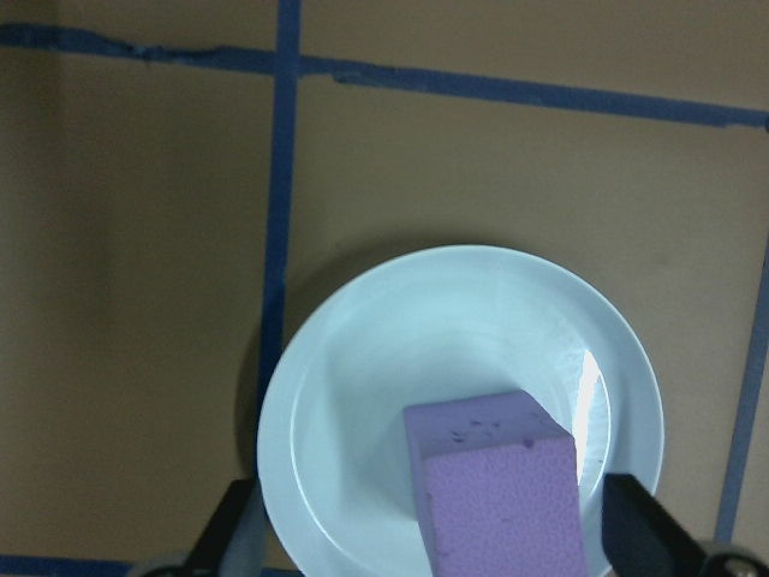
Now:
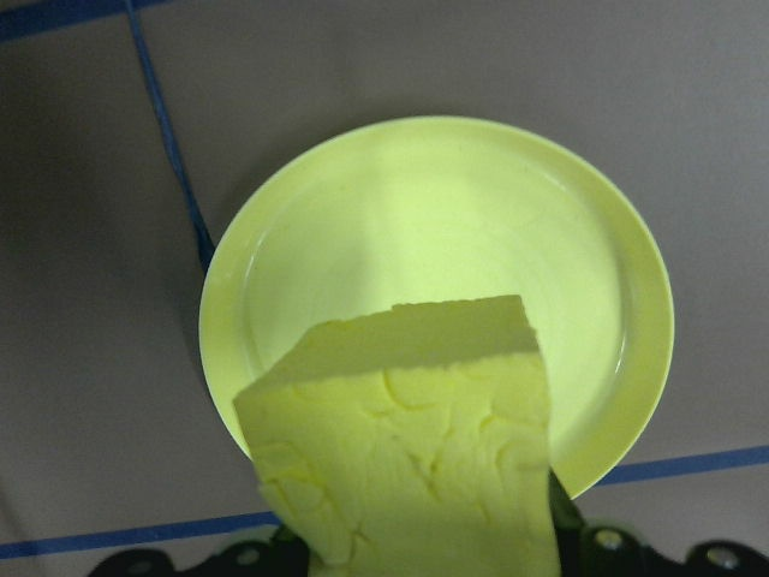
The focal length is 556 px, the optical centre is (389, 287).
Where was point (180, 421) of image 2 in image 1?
out of view
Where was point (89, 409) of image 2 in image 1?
out of view
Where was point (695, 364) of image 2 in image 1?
out of view
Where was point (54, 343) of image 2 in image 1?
out of view
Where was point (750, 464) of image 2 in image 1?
out of view
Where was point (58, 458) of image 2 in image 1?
out of view
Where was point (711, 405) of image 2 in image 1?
out of view
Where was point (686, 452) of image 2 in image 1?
out of view
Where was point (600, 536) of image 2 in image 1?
on the gripper
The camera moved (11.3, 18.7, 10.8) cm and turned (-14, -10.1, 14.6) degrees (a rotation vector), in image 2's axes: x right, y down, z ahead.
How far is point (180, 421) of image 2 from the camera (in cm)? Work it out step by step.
Match in image 1: out of view, so can't triangulate
Estimated depth ≈ 27.2 cm
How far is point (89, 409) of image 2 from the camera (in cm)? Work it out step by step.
Match in image 1: out of view, so can't triangulate
Estimated depth ≈ 27.1 cm
